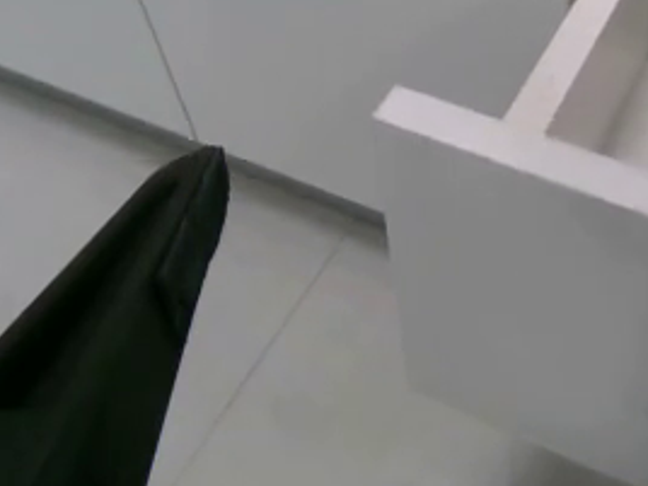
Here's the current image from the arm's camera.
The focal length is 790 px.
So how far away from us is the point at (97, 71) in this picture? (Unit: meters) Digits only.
0.825
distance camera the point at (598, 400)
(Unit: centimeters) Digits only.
33.7
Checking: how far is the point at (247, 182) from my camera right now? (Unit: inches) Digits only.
35.4
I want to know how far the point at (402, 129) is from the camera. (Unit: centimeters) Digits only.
25.8
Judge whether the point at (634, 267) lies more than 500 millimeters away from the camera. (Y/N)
N
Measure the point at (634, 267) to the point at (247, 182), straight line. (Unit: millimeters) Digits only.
677
